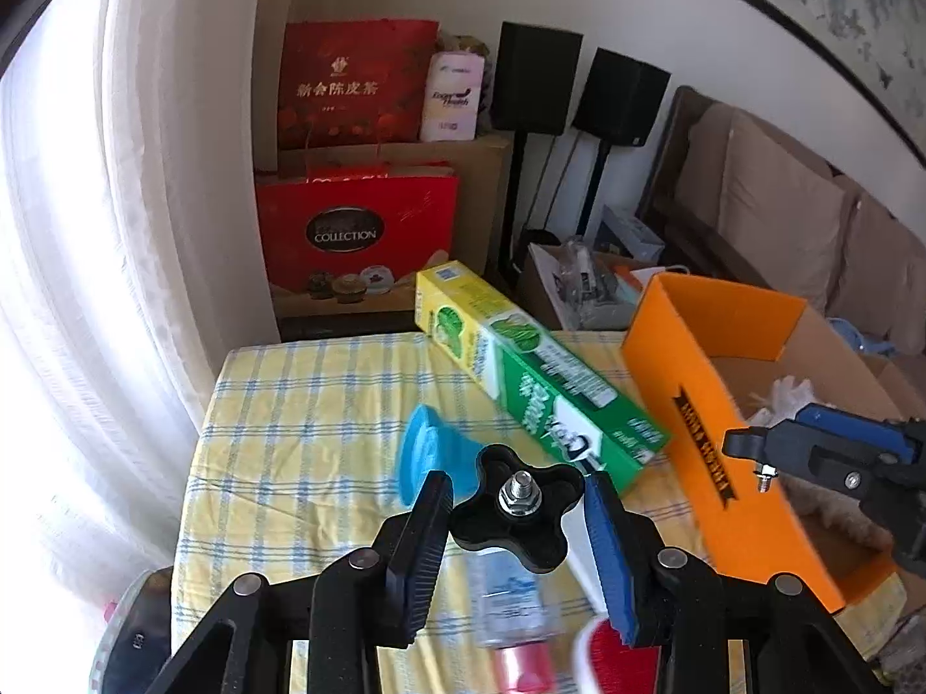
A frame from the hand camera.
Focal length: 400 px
Looking through the camera, the blue collapsible funnel is about 21.7 centimeters away.
The width of the cardboard box @ <589, 428> is 6.3 centimeters.
